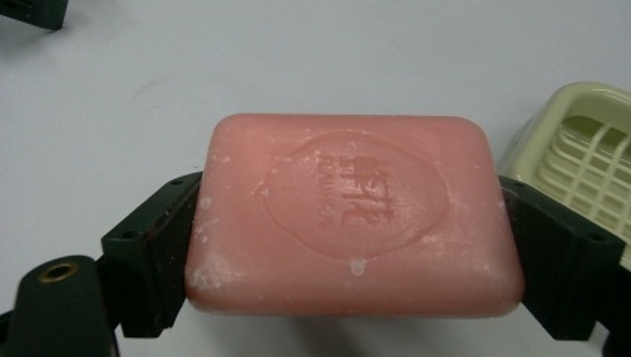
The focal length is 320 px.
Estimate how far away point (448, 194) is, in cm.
7.5
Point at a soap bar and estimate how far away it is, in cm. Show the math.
Location: (351, 225)
Endpoints: (197, 213), (507, 217)
Size in pixels = √((507 − 197)² + (217 − 213)²) = 310 px
Actual size ≈ 7.2 cm
Depth = focal length × actual size / size in pixels = 320 × 7.2 / 310 = 7.4 cm
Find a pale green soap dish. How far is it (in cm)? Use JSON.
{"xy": [569, 152], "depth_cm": 14.4}
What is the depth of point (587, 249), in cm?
6.2
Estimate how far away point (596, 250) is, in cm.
6.2
